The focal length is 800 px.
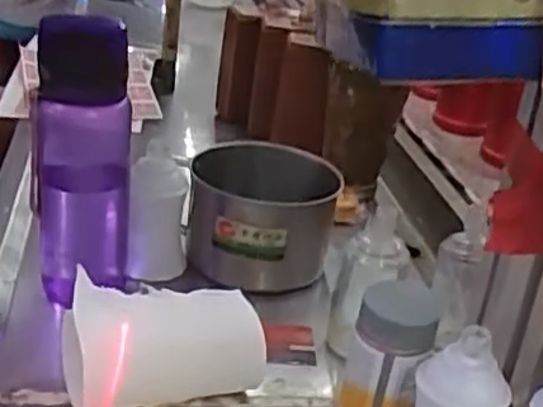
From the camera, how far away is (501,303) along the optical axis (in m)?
0.54

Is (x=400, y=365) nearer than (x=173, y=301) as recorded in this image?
Yes

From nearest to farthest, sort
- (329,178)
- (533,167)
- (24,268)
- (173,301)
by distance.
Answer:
(533,167) < (173,301) < (24,268) < (329,178)

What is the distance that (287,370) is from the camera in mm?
608

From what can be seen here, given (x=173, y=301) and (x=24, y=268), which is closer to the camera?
(x=173, y=301)

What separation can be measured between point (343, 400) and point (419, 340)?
7.6 centimetres

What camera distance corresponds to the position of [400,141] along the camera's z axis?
91.0 cm

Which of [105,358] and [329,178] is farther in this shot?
[329,178]

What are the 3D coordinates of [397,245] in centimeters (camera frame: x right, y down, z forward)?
(9.7, 3.3, 61.5)

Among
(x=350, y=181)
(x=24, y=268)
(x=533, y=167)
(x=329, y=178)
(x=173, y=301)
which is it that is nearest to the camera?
(x=533, y=167)

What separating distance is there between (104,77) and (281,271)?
0.771 feet

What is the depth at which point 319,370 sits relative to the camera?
617mm

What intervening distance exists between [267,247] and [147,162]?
0.409 ft

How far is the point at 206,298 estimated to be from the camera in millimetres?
580

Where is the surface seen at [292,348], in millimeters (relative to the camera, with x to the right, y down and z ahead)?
(17, 117, 638)

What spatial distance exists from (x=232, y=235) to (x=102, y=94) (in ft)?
0.56

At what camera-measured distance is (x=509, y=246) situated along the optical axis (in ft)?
1.66

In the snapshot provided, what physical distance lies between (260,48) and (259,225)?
43.6 cm

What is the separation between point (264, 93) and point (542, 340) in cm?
66.1

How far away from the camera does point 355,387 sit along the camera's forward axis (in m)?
0.52

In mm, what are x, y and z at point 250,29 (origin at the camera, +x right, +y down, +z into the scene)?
(-27, -220, 1038)

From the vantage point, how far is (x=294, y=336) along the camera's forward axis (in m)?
0.65

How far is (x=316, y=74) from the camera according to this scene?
1.02 metres
